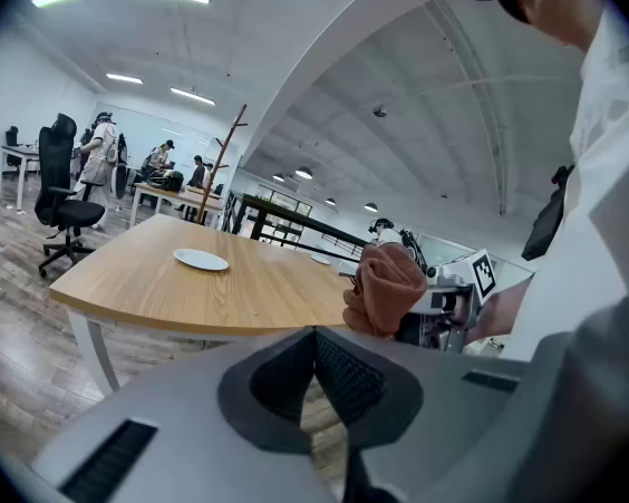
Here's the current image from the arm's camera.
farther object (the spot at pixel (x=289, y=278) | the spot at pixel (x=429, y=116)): spot at pixel (x=429, y=116)
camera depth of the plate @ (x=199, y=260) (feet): 1.6
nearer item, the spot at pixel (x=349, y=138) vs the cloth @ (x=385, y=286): cloth @ (x=385, y=286)
